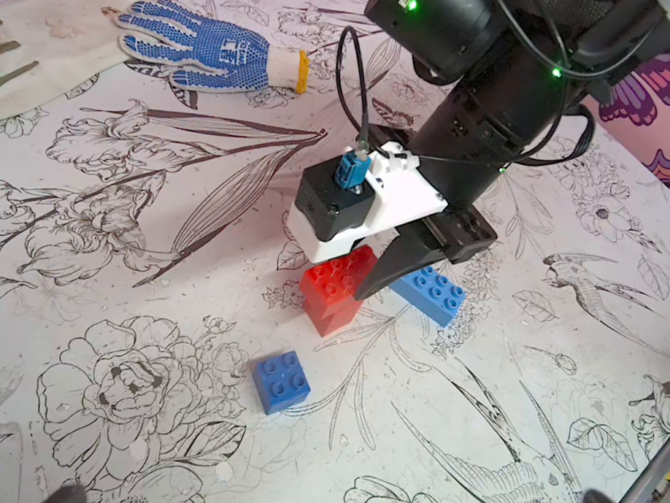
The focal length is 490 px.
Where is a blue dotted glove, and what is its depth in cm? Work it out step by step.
Pixel: (222, 57)
Opposite edges: (116, 22), (302, 91)
Apparent span = √((302 - 116)² + (91 - 22)²) = 198 px
Physical span ≈ 22.0 cm
Depth = focal length × physical span / apparent span = 490 × 22.0 / 198 = 54.4 cm
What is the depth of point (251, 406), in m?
0.359
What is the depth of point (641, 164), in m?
0.720
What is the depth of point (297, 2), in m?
0.697
